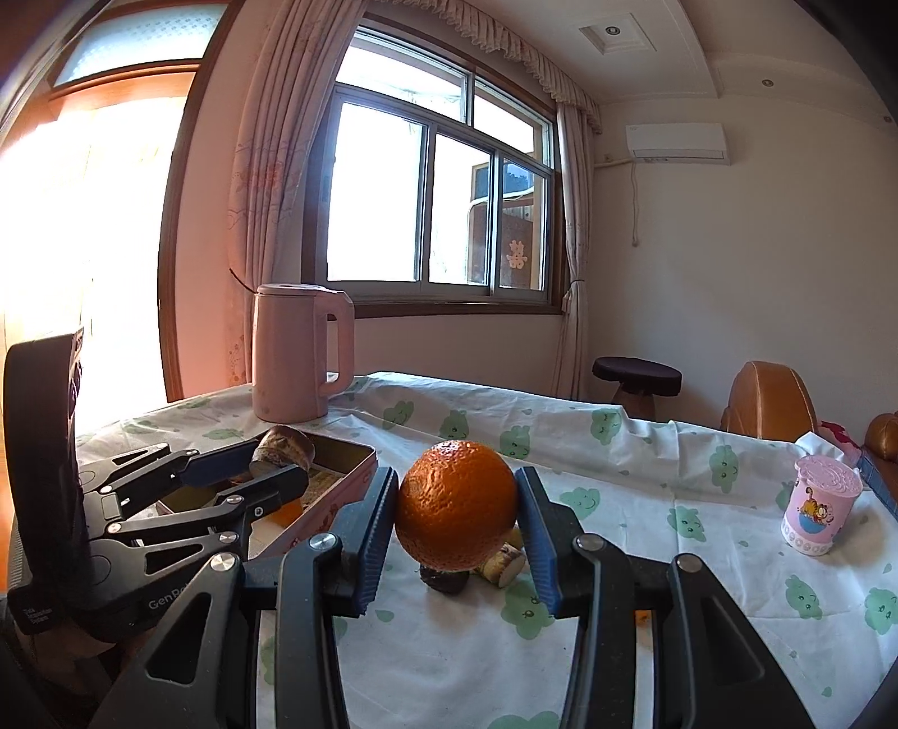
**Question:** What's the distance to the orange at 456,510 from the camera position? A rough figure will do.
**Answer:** Approx. 4 inches

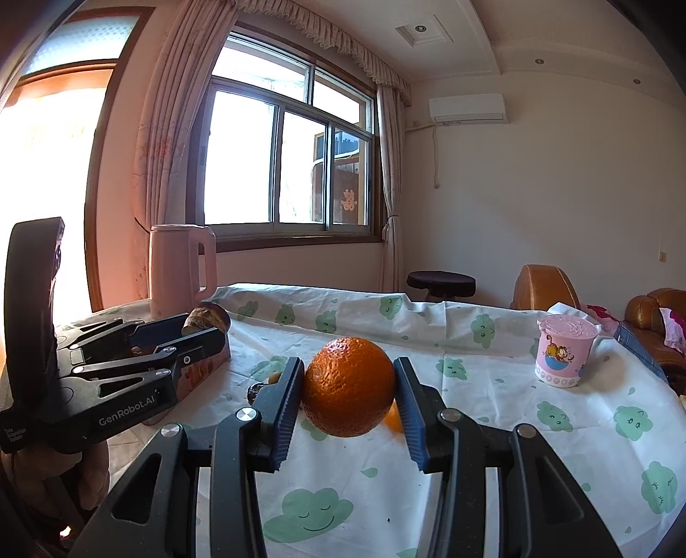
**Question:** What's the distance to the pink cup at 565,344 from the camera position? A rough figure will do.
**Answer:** Approx. 10 inches

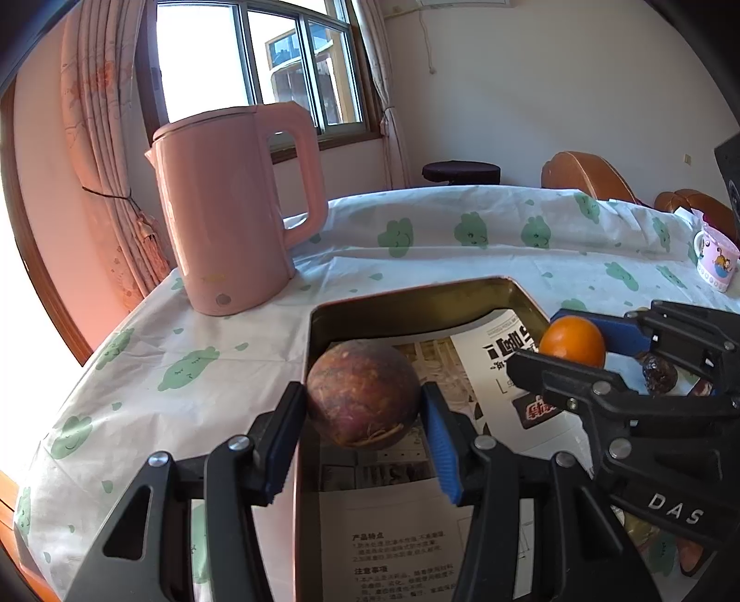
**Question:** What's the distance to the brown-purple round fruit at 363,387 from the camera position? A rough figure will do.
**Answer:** Approx. 4 inches

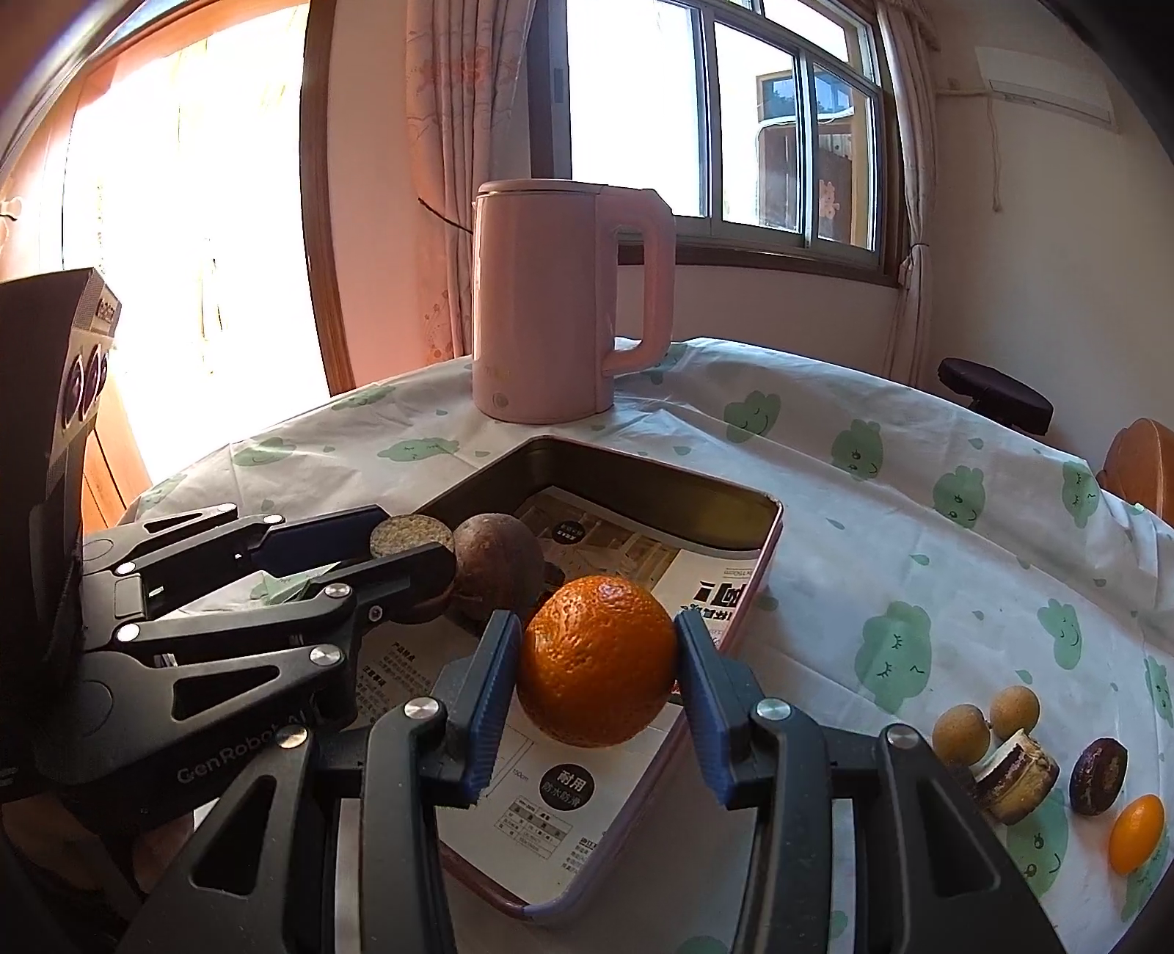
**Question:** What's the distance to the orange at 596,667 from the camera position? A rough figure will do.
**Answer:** Approx. 4 inches

